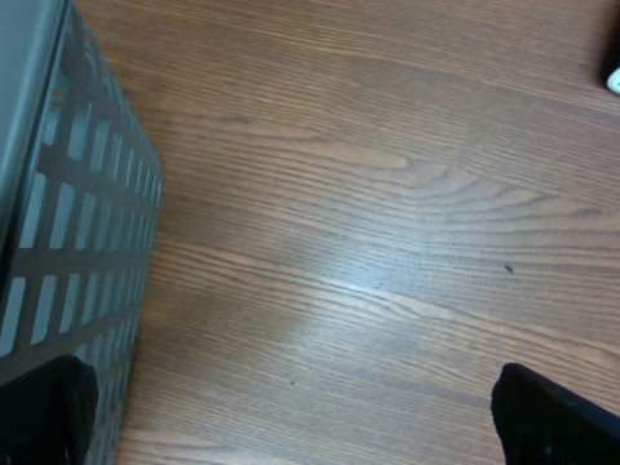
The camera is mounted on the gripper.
which is nearer, the spot at x=1, y=393 or the spot at x=295, y=421
the spot at x=1, y=393
If you stretched a string from the spot at x=574, y=289 straight to the spot at x=1, y=393, how long would it be in mm?
approximately 432 millimeters
Check whether the distance from the camera to the spot at x=574, y=289 is below 200 millimeters. Reply YES or NO.
NO
Is the spot at x=435, y=36 nearer than 300 millimeters to the camera or not? Reply YES or NO.
NO
At what distance from the camera does the spot at x=333, y=301 appear in mm?
approximately 373 millimeters
What's the z-distance of the spot at x=260, y=163 from the camera in mm?
approximately 379 millimeters
What depth does the camera see the spot at x=346, y=382 at in mm?
approximately 367 millimeters
